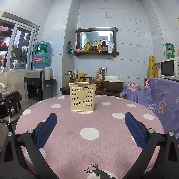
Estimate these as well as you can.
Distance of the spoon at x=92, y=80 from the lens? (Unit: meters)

0.467 m

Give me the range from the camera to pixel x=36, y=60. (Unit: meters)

0.933 m

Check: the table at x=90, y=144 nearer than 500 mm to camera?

yes

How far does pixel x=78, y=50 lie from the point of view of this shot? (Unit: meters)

1.346 m

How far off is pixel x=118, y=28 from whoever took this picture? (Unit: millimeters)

1186 mm

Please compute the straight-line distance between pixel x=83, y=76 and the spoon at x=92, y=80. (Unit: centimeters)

100.9 cm

